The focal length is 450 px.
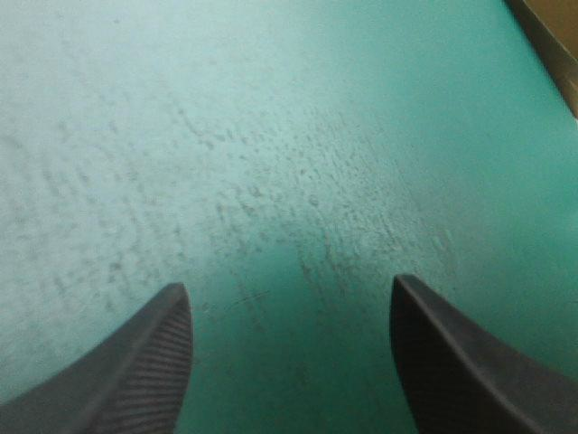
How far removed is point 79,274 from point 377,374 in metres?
0.21

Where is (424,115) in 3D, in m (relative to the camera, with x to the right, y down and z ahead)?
(0.152, -0.087, 0.488)

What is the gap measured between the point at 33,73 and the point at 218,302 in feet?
0.56

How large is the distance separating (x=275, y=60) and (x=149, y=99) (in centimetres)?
13.0

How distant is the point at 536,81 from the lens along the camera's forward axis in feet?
2.38

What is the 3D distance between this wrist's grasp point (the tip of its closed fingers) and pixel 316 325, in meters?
0.19

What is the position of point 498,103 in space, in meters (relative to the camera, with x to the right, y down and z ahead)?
(0.288, -0.123, 0.608)

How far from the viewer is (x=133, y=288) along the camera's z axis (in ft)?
0.80

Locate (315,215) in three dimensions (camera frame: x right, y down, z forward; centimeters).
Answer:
(2.3, 1.6, 34.1)

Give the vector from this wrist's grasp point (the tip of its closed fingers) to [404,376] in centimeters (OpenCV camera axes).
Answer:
(2.7, 1.2, -1.3)

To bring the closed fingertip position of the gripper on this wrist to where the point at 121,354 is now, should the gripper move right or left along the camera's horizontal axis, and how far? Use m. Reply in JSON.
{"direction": "left", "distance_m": 0.032}

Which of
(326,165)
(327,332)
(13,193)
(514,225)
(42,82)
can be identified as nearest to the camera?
(13,193)

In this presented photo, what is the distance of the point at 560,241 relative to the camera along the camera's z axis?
1.796 ft

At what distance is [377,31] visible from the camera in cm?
50.2

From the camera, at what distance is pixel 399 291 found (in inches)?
4.41

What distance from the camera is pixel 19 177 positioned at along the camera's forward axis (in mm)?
236

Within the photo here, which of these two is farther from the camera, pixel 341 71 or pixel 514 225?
pixel 514 225

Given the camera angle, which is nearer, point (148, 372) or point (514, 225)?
point (148, 372)

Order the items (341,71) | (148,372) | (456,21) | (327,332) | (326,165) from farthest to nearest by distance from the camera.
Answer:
(456,21), (341,71), (326,165), (327,332), (148,372)

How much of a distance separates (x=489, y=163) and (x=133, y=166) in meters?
0.42

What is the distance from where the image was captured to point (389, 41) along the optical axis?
50.9cm

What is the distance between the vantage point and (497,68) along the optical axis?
0.65 m

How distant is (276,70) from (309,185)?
0.11m

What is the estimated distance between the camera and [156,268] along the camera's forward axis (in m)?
0.26

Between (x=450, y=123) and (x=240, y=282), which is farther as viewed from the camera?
(x=450, y=123)

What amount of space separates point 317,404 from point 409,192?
21.5cm

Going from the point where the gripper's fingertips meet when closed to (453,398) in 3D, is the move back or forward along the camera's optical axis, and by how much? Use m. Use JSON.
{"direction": "back", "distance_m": 0.039}
